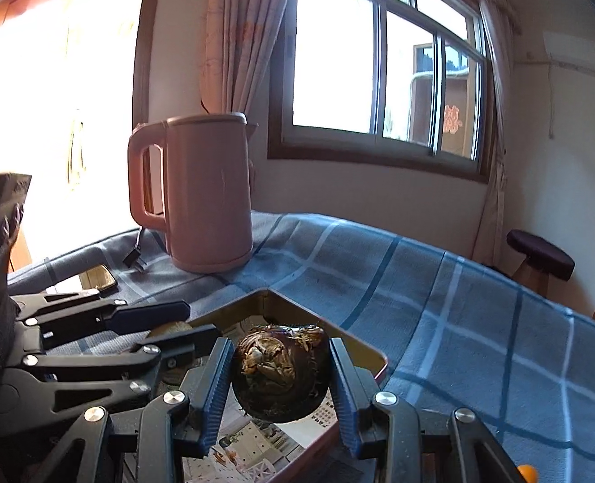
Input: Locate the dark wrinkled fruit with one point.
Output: 280,375
